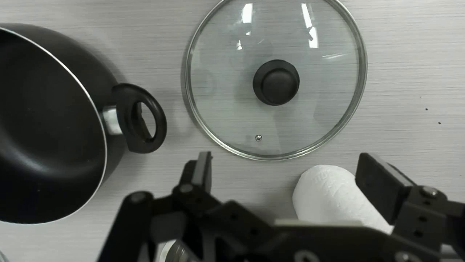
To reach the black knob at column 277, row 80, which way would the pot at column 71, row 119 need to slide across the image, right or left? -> right
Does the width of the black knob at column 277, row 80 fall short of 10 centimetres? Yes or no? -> Yes.
